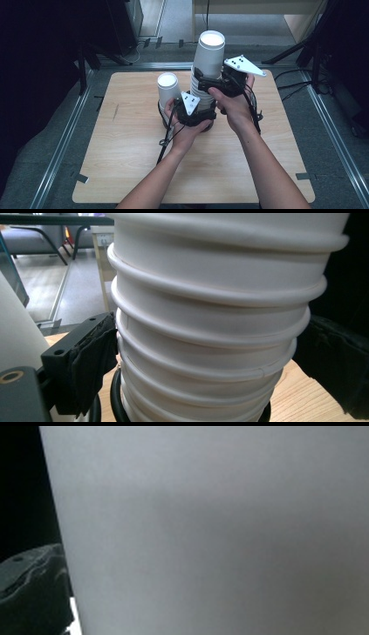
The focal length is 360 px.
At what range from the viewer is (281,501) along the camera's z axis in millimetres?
45

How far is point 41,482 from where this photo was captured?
122.7 cm

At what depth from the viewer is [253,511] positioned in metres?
0.05

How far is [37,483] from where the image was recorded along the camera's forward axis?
3.980ft
